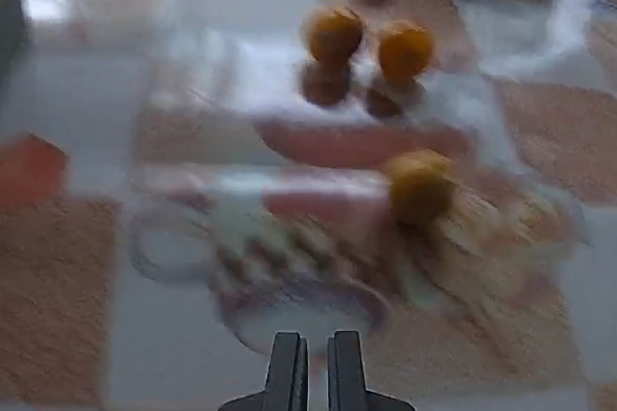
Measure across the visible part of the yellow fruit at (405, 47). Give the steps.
Actual size ~ 2.2 cm
Opposite edges: (405, 22), (405, 83)
Size in pixels = 83 - 22 = 61 px
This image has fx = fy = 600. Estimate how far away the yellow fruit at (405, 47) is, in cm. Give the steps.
Distance = focal length * actual size / size in pixels = 600 * 2.2 / 61 = 21.6 cm
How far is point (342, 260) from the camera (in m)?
0.168
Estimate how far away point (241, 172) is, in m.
0.181
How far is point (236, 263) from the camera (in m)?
0.162
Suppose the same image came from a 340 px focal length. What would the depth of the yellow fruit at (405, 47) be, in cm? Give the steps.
Distance = focal length * actual size / size in pixels = 340 * 2.2 / 61 = 12.3 cm
